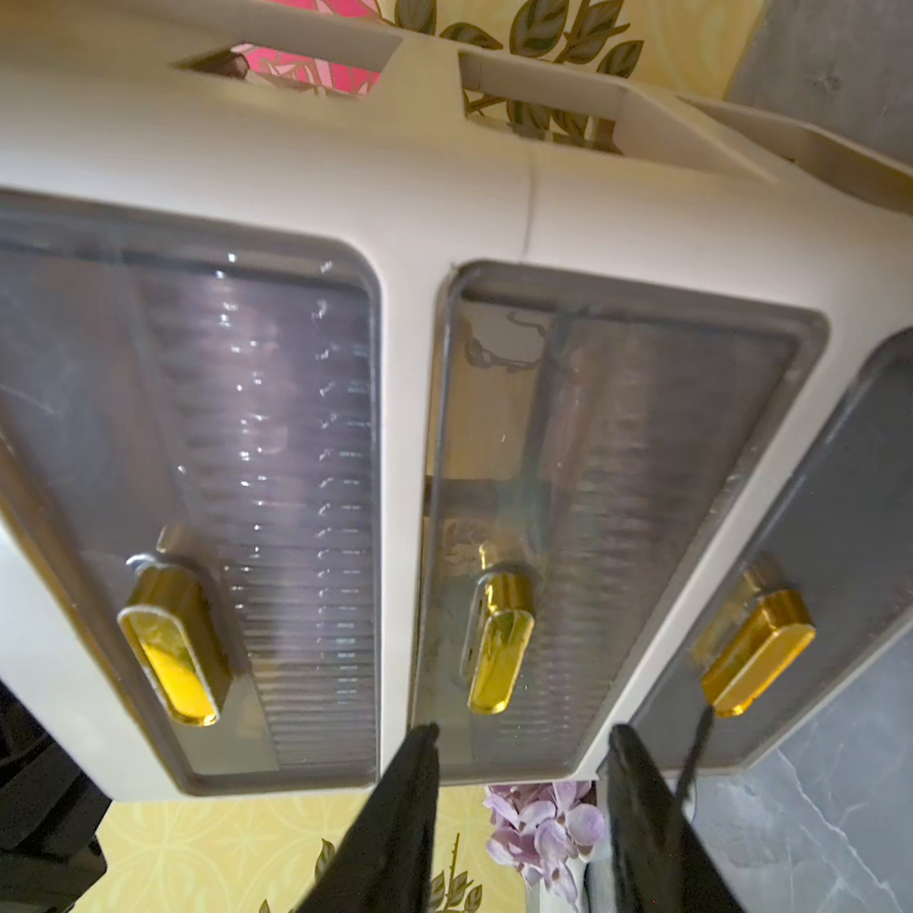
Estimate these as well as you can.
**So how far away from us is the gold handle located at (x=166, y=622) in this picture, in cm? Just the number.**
10.1

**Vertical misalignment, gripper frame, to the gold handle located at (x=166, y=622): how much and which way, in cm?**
up by 1.6

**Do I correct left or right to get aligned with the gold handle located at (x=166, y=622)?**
left

